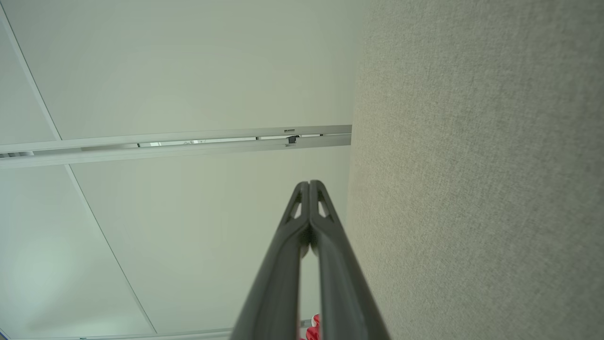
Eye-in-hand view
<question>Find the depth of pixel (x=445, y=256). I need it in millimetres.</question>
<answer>about 197 millimetres</answer>
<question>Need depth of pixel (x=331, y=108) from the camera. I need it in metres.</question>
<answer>about 0.775 metres</answer>
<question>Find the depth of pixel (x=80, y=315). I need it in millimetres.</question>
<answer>about 1046 millimetres</answer>
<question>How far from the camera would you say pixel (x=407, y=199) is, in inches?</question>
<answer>about 9.7 inches</answer>
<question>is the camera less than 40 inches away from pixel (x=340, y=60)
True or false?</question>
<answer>true</answer>
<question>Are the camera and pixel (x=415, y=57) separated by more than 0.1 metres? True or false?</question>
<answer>true</answer>
